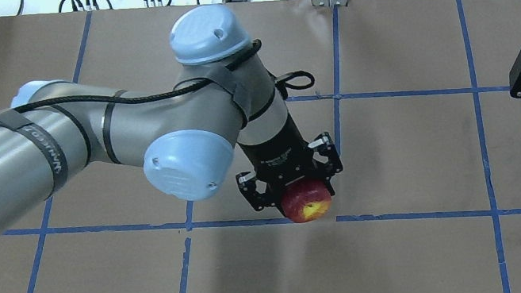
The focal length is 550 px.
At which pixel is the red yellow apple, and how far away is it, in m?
(306, 200), 0.773 m
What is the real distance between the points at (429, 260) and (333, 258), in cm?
14.7
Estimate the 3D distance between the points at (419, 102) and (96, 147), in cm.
59.1
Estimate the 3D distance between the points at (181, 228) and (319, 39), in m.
0.443
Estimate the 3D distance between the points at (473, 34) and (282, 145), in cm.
54.2
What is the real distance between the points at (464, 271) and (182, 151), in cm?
49.3
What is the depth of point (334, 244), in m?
0.867
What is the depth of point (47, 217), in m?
0.911
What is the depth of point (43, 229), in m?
0.904
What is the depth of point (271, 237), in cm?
87.3
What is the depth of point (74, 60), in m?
1.048
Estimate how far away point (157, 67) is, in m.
1.034
